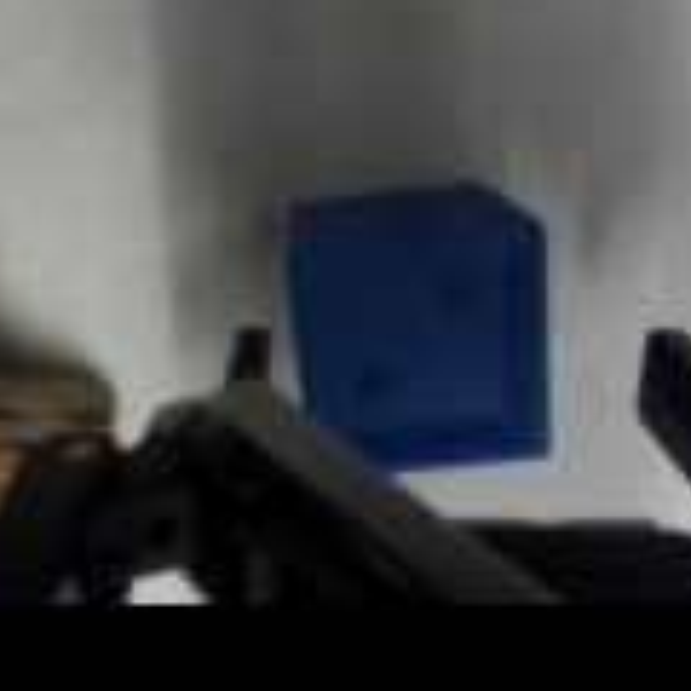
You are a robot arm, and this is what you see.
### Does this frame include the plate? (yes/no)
no

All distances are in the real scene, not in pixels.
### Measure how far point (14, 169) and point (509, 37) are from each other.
5.3 inches

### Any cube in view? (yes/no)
yes

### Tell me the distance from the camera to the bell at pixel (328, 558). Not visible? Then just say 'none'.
none

